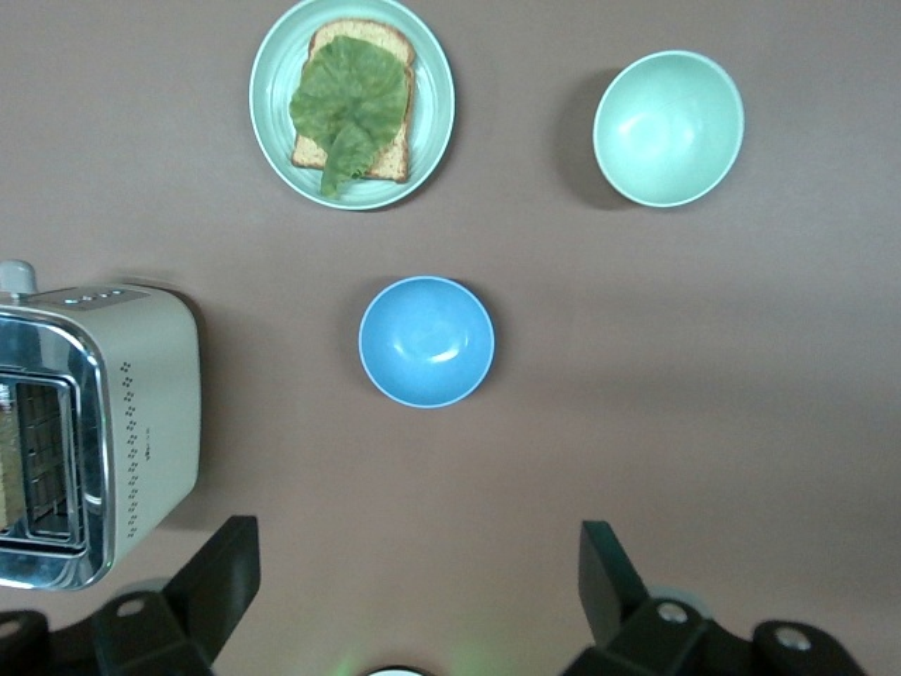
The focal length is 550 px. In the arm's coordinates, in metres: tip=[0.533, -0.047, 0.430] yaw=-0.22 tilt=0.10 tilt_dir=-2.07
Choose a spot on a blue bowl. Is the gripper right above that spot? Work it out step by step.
Blue bowl: at (427, 334)
Going straight down, the gripper lands at: (456, 328)
Gap right in the picture ≈ -0.032 m
Gap up in the picture ≈ -0.008 m
Picture right, in the arm's axes = (cos(yaw), sin(yaw)) = (cos(-0.22), sin(-0.22)) = (0.976, -0.218)
Picture up, in the arm's axes = (-sin(yaw), cos(yaw)) = (0.218, 0.976)
Move = gap right × picture right + gap up × picture up = -0.032 × (0.976, -0.218) + (-0.008) × (0.218, 0.976) = (-0.033, -0.001) m
New position = tip + move = (0.533, -0.047) + (-0.033, -0.001) = (0.500, -0.048) m
Distance to move = √((-0.033)² + (-0.001)²) = 0.033 m
Lined up (within 0.02 m)? 0.033 ≥ 0.02, so no
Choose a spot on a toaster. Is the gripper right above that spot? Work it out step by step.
Toaster: at (99, 359)
Going straight down, the gripper lands at: (456, 328)
Gap right in the picture ≈ -0.281 m
Gap up in the picture ≈ 0.005 m, after correcting for the viewing angle (in raw pixels, the point is below the landing spot)
Picture right, in the arm's axes = (cos(yaw), sin(yaw)) = (cos(-0.22), sin(-0.22)) = (0.976, -0.218)
Picture up, in the arm's axes = (-sin(yaw), cos(yaw)) = (0.218, 0.976)
Move = gap right × picture right + gap up × picture up = -0.281 × (0.976, -0.218) + 0.005 × (0.218, 0.976) = (-0.273, 0.066) m
New position = tip + move = (0.533, -0.047) + (-0.273, 0.066) = (0.260, 0.019) m
Distance to move = √((-0.273)² + 0.066²) = 0.281 m
Lined up (within 0.02 m)? 0.281 ≥ 0.02, so no
